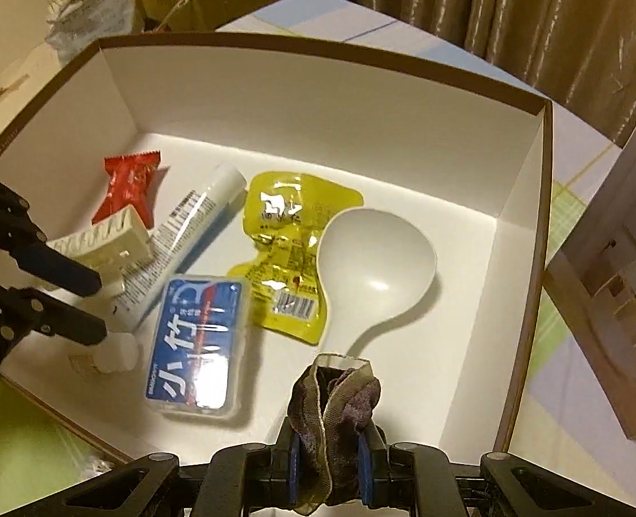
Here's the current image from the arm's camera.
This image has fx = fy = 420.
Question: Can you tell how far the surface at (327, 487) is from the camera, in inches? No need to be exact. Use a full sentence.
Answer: Judging by eye, the surface at (327, 487) is 4 inches from the camera.

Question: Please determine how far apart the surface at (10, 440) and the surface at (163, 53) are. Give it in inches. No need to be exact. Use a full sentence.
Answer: A straight line from the surface at (10, 440) to the surface at (163, 53) would be 12 inches long.

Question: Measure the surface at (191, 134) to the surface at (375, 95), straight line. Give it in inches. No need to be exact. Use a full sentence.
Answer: A straight line from the surface at (191, 134) to the surface at (375, 95) would be 7 inches long.

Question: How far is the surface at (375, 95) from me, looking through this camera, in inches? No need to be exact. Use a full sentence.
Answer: The estimated depth of the surface at (375, 95) from the camera is 10 inches.

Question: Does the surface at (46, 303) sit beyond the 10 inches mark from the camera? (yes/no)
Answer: no

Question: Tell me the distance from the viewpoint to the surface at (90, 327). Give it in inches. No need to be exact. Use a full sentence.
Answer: The surface at (90, 327) sits 8 inches from the camera.

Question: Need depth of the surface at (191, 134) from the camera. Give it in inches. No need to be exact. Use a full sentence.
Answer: In this image, the depth of the surface at (191, 134) is roughly 14 inches.

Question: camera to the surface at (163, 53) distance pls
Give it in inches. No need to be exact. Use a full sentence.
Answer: Measured from the camera, the surface at (163, 53) is 11 inches away.

